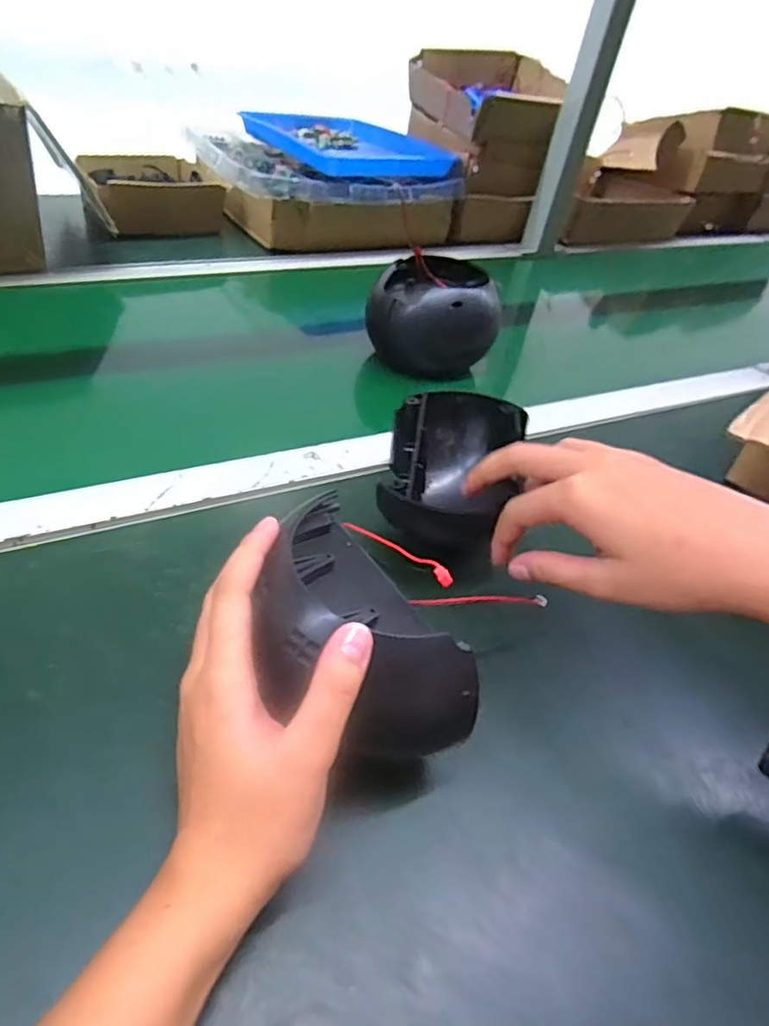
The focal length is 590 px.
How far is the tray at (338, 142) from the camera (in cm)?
96.0
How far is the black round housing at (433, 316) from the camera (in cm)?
58.5
